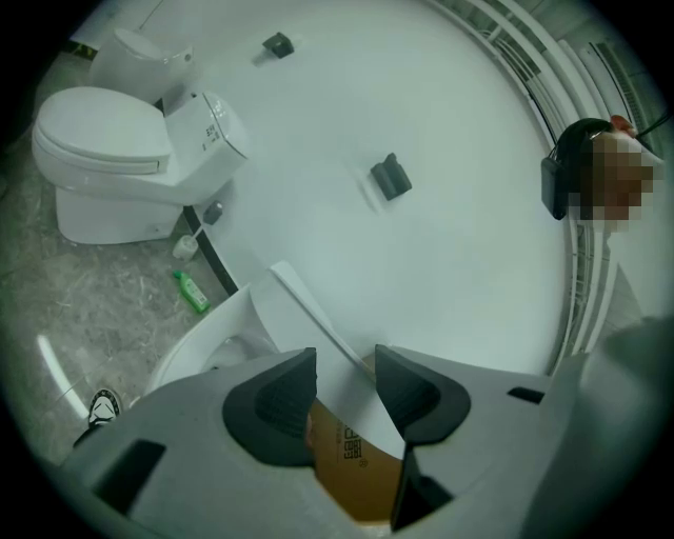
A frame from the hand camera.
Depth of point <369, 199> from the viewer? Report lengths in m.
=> Estimated at 0.684 m.
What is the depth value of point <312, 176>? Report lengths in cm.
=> It's roughly 66.1 cm from the lens.
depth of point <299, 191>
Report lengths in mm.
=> 680 mm or so.
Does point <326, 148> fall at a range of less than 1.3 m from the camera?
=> yes
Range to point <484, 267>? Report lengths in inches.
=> Close to 29.2 in.
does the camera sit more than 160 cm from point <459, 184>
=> no
